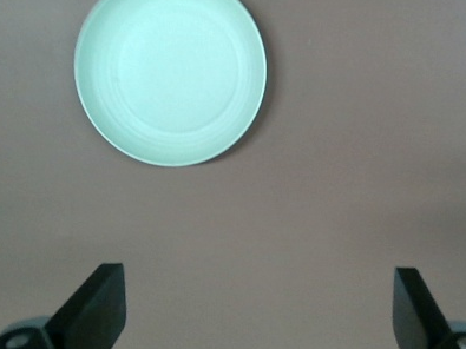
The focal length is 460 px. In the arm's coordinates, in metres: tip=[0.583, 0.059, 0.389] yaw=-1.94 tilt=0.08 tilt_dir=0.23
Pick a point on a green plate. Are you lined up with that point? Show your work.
Green plate: pixel (171, 67)
Where the gripper would land: (295, 141)
Gap right in the picture ≈ -0.149 m
Gap up in the picture ≈ 0.090 m
Picture right, in the arm's axes = (cos(yaw), sin(yaw)) = (cos(-1.94), sin(-1.94)) = (-0.361, -0.933)
Picture up, in the arm's axes = (-sin(yaw), cos(yaw)) = (0.933, -0.361)
Move = gap right × picture right + gap up × picture up = -0.149 × (-0.361, -0.933) + 0.090 × (0.933, -0.361) = (0.138, 0.107) m
Target = tip + move = (0.583, 0.059) + (0.138, 0.107) = (0.721, 0.166) m
Length of the move = √(0.138² + 0.107²) = 0.175 m
Lined up (within 0.02 m)? 0.175 ≥ 0.02, so no
